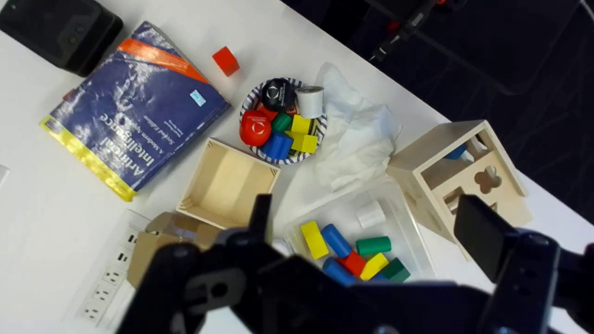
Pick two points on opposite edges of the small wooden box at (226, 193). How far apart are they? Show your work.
Actual size: about 13.9 cm
Edges: (212, 224), (245, 153)
Size in pixels = sqrt((245 - 212)^2 + (224 - 153)^2) = 78 px
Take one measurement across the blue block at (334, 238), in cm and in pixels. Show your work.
Actual size: about 6.6 cm
Edges: (325, 227), (347, 255)
Size in pixels = sqrt((347 - 325)^2 + (255 - 227)^2) = 36 px
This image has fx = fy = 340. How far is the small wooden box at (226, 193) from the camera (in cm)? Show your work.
Depth = focal length * actual size / size in pixels = 340 * 13.9 / 78 = 60.6 cm
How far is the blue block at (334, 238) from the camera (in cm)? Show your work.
Depth = focal length * actual size / size in pixels = 340 * 6.6 / 36 = 62.3 cm
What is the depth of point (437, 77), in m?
1.413
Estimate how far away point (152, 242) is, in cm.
52.7
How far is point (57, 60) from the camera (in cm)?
51.0
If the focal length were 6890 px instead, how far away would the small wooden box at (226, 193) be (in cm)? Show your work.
Depth = focal length * actual size / size in pixels = 6890 * 13.9 / 78 = 1227.8 cm
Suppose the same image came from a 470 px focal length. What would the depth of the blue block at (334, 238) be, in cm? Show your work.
Depth = focal length * actual size / size in pixels = 470 * 6.6 / 36 = 86.2 cm
